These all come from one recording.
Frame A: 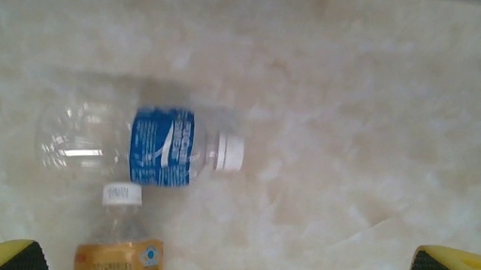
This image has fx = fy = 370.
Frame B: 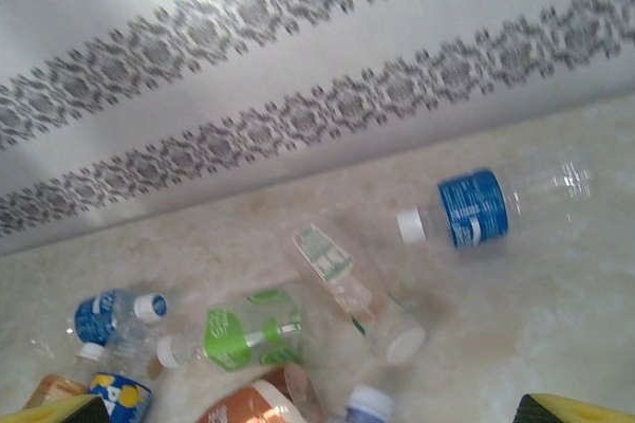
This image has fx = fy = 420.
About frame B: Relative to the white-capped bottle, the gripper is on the left.
